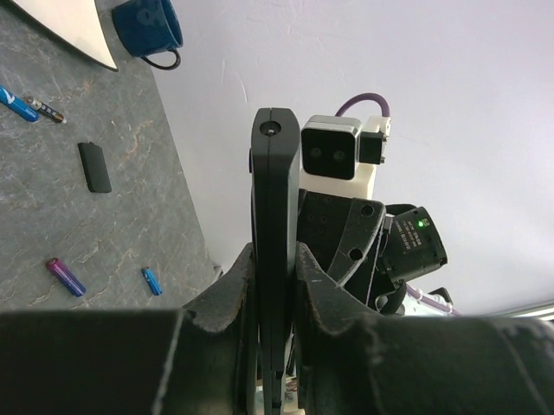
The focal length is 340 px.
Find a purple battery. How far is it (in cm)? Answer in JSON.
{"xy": [56, 267], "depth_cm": 28.8}
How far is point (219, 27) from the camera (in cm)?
69.3
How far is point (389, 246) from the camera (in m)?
0.294
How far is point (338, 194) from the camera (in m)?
0.262
